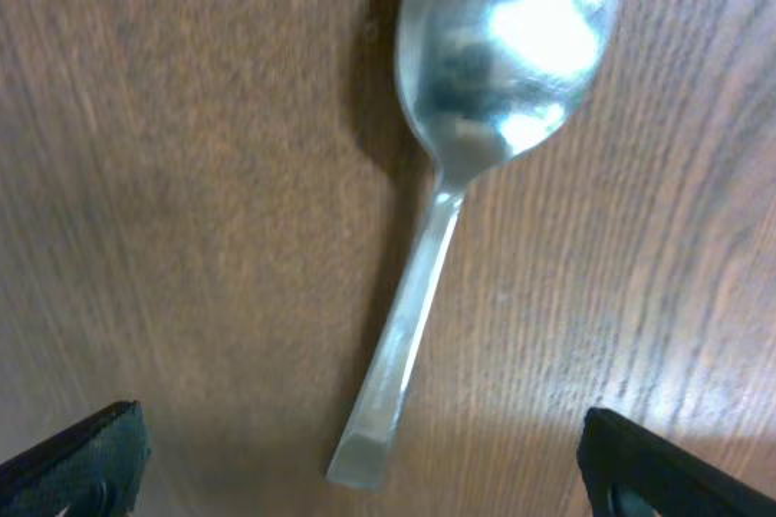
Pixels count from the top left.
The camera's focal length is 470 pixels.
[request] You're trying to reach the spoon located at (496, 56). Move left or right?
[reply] right
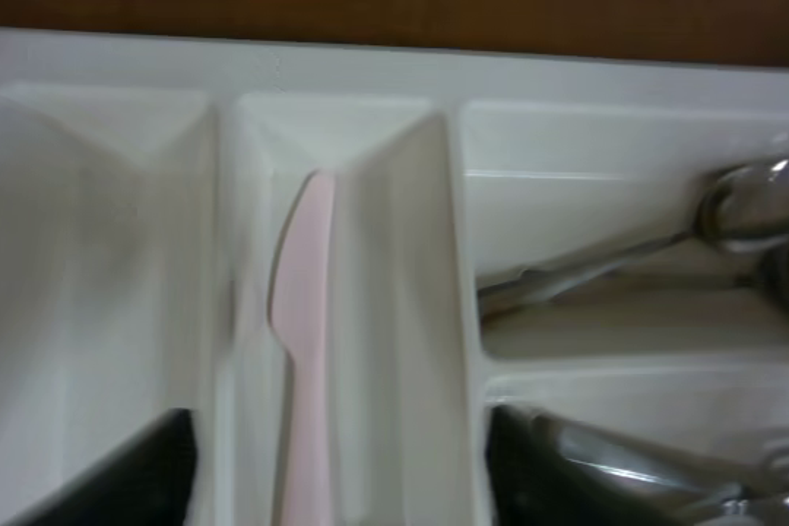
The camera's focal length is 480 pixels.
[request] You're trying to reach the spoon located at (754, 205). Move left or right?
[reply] right
